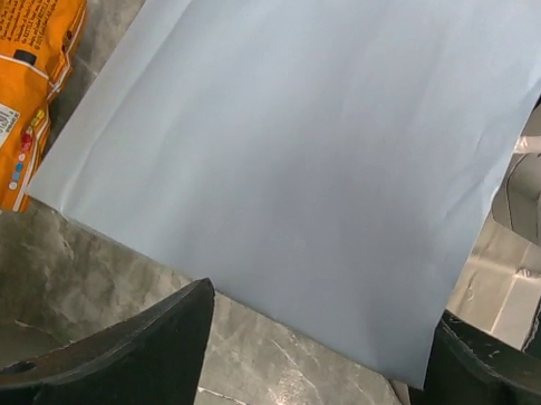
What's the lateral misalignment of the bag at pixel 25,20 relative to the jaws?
Left by 19.8cm
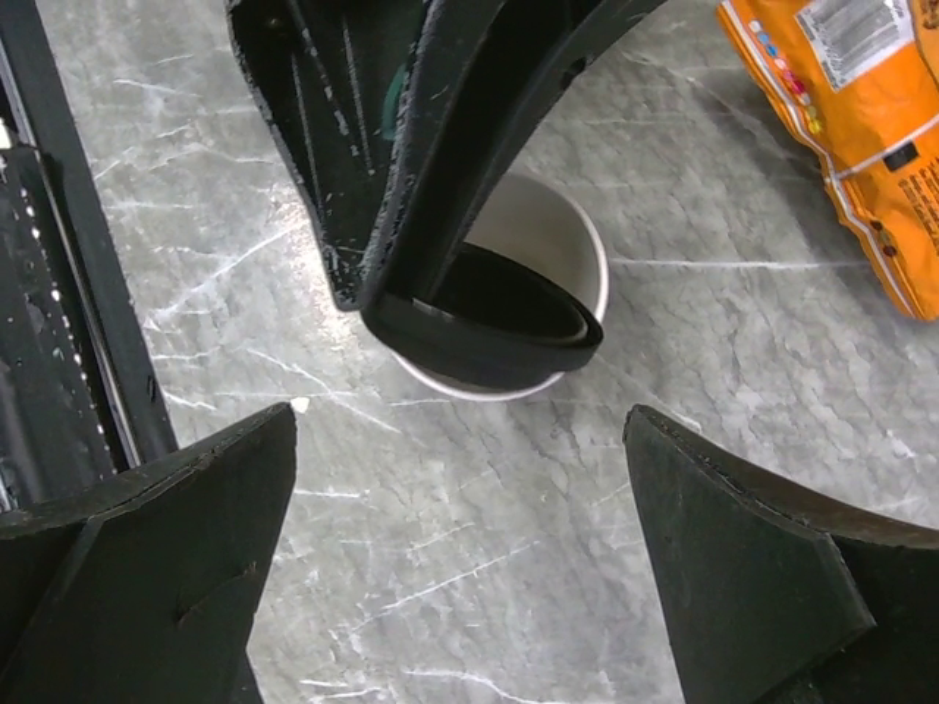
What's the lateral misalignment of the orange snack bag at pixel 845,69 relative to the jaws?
Right by 15.7cm
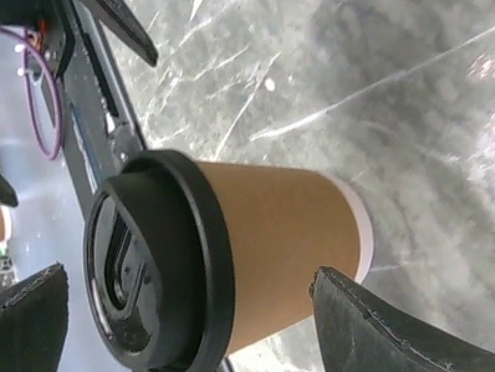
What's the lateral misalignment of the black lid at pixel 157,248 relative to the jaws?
Left by 1.0cm
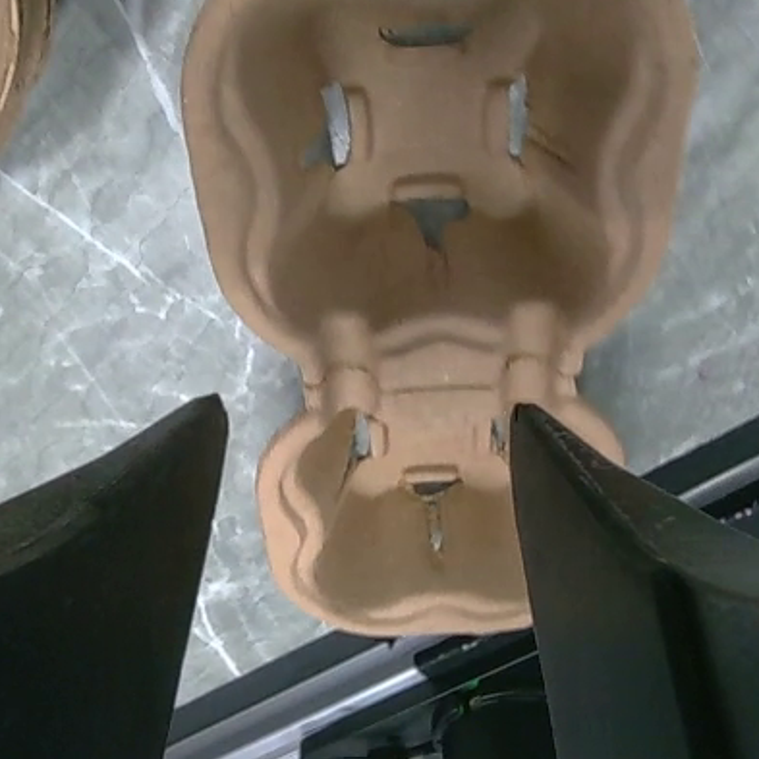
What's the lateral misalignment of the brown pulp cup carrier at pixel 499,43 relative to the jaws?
Right by 3.0cm
